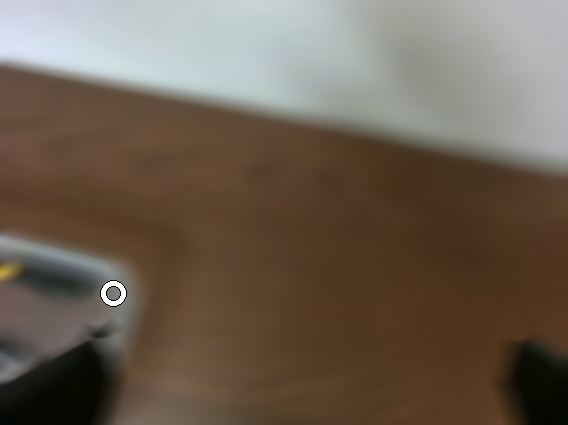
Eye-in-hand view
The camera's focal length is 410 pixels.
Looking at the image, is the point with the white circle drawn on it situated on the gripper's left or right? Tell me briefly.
I'm going with left.

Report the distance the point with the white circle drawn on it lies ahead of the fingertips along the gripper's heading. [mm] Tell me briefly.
The point with the white circle drawn on it is 299 mm ahead.

